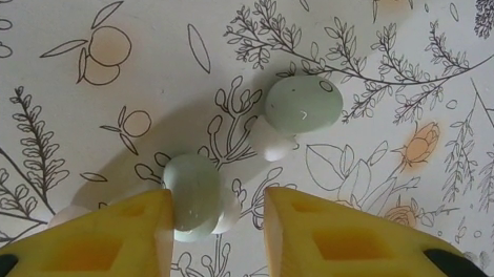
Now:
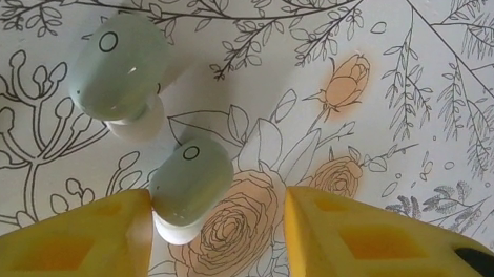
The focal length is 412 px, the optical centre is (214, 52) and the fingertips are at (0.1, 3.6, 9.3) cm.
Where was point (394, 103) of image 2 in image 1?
[449, 168]
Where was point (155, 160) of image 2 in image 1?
[290, 176]
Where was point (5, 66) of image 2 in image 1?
[228, 85]
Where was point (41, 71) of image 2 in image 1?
[246, 94]
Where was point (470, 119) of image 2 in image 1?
out of view
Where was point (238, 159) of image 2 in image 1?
[339, 189]
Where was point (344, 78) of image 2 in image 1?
[421, 139]
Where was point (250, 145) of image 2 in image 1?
[349, 180]
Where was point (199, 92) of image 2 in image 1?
[330, 130]
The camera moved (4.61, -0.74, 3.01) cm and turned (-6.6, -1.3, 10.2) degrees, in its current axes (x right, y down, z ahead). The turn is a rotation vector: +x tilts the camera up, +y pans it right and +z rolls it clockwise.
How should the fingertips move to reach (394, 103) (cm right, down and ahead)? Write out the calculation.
Match in image 1: (449, 168)
Lens distortion: small
With the camera's turn undone = (449, 168) rotated by (6.6, 1.3, -10.2) degrees = (469, 76)
Parallax in x = 469 - 394 = 75 px
Pixels from centre = 469 - 214 = 255 px
Depth = (focal length × move right - pixels from centre × move ahead) / parallax = (412 × 4.61 - 255 × 3.01) / 75 = (1899.32 - 767.55) / 75 = 1131.77 / 75 = 15.1 cm
Right of the camera = (x - centre x) × depth / focal length = (394 - 214) × 15.1 / 412 = 6.6 cm
Down from the camera = (y - centre y) × depth / focal length = (103 - 52) × 15.1 / 412 = 1.9 cm
Offset = (right, down, depth) - fingertips = (6.6, 1.9, 15.1) - (0.1, 3.6, 9.3) = (6.5, -1.7, 5.8) cm
Would the fingertips close on that exact spot? no
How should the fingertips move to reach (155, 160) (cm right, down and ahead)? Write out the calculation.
Match in image 1: (290, 176)
Lens distortion: small
With the camera's turn undone = (290, 176) rotated by (6.6, 1.3, -10.2) degrees = (314, 111)
Parallax in x = 314 - 155 = 159 px
Pixels from centre = 314 - 214 = 100 px
Depth = (focal length × move right - pixels from centre × move ahead) / parallax = (412 × 4.61 - 100 × 3.01) / 159 = (1899.32 - 301) / 159 = 1598.32 / 159 = 10.1 cm
Right of the camera = (x - centre x) × depth / focal length = (155 - 214) × 10.1 / 412 = -1.4 cm
Down from the camera = (y - centre y) × depth / focal length = (160 - 52) × 10.1 / 412 = 2.6 cm
Offset = (right, down, depth) - fingertips = (-1.4, 2.6, 10.1) - (0.1, 3.6, 9.3) = (-1.5, -1.0, 0.8) cm
Would the fingertips close on that exact spot? maybe
